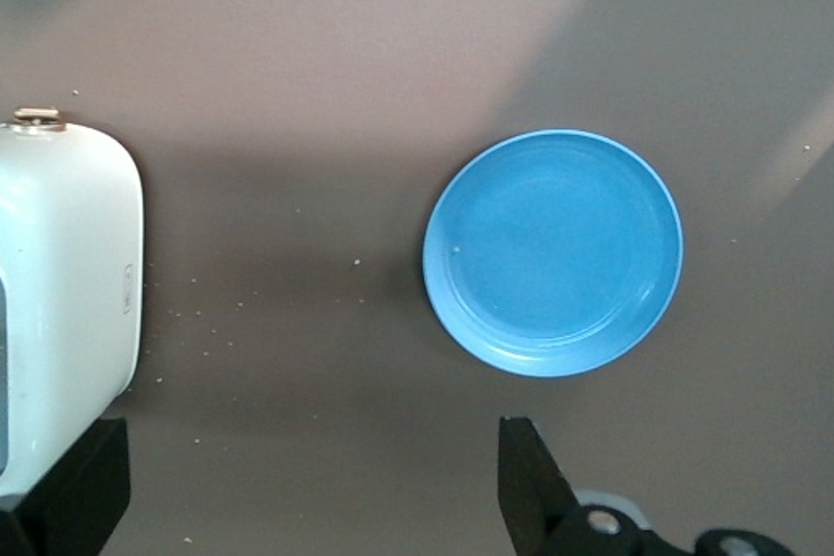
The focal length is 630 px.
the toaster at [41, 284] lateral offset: 16.8 centimetres left.
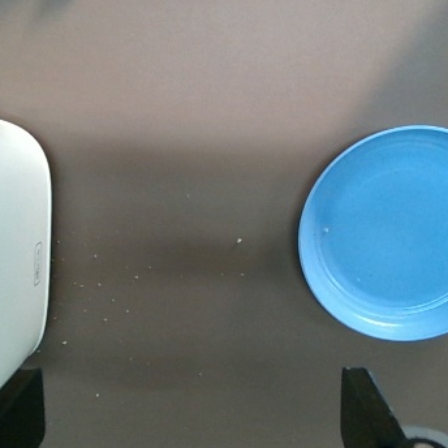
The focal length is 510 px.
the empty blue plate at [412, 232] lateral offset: 18.1 centimetres right.
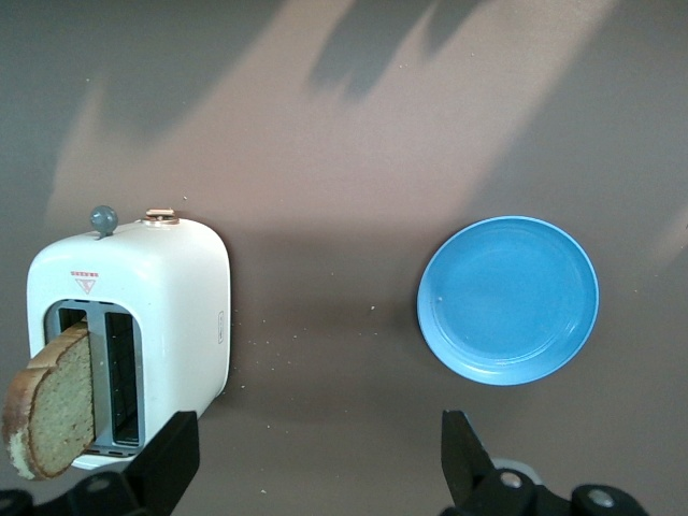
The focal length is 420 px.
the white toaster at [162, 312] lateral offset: 14.8 centimetres left.
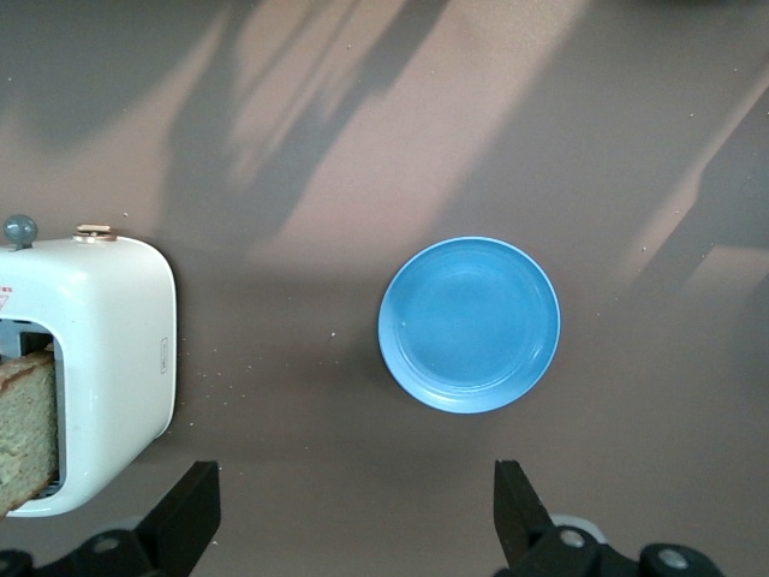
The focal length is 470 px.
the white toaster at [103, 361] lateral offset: 22.3 centimetres left.
